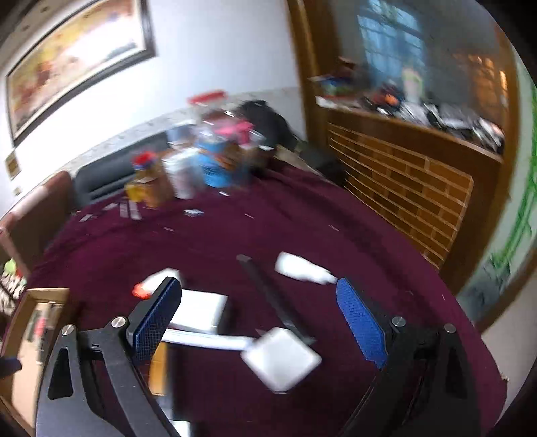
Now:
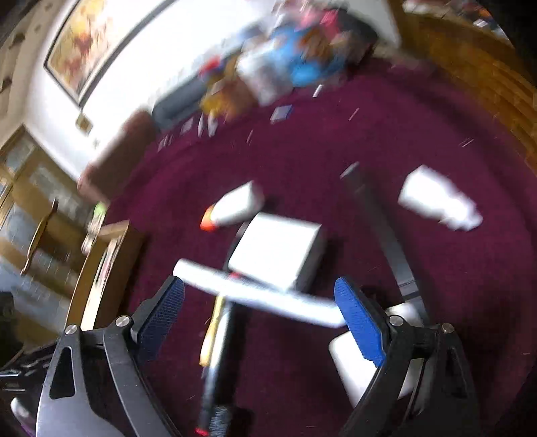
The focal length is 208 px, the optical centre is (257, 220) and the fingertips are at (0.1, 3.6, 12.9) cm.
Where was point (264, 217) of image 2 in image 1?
[189, 290]
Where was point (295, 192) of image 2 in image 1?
[207, 275]
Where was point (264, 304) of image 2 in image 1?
[195, 342]
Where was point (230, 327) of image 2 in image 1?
[173, 364]
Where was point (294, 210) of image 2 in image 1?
[208, 287]
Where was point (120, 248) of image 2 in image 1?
[60, 308]
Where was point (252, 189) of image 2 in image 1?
[177, 270]
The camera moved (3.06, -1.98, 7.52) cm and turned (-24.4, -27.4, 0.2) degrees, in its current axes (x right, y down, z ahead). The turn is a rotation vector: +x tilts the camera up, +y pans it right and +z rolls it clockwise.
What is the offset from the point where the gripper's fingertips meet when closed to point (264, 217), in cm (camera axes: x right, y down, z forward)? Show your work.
Match in image 1: (189, 290)
Lens distortion: too large to triangulate
Estimated depth ≈ 16.9 cm
Right of the camera = (x - centre x) × depth / focal length = (264 - 257) × 16.9 / 208 = 0.6 cm
Down from the camera = (y - centre y) × depth / focal length = (217 - 220) × 16.9 / 208 = -0.2 cm
Offset = (right, down, depth) - fingertips = (0.6, -0.2, 16.9) - (0.1, 3.6, 12.9) = (0.5, -3.8, 4.0) cm
Between the fingers? no
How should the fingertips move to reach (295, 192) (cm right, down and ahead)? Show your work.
Match in image 1: (207, 275)
Lens distortion: too large to triangulate
Estimated depth ≈ 20.5 cm
Right of the camera = (x - centre x) × depth / focal length = (295 - 257) × 20.5 / 208 = 3.7 cm
Down from the camera = (y - centre y) × depth / focal length = (192 - 220) × 20.5 / 208 = -2.8 cm
Offset = (right, down, depth) - fingertips = (3.7, -2.8, 20.5) - (0.1, 3.6, 12.9) = (3.6, -6.4, 7.6) cm
Between the fingers? no
